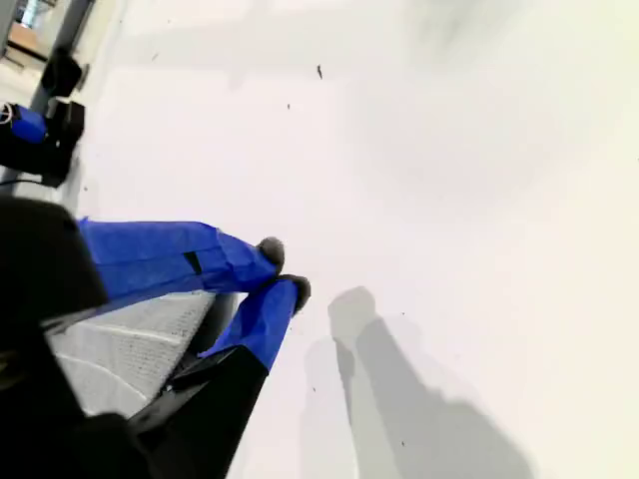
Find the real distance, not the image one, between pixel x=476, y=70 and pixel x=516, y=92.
I'd say 0.018m.

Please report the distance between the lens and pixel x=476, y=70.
Approximately 0.142m.

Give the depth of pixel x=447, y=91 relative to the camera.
0.148m.

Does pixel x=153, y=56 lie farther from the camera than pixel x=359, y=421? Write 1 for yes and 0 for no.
1

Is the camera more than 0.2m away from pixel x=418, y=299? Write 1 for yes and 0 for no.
0

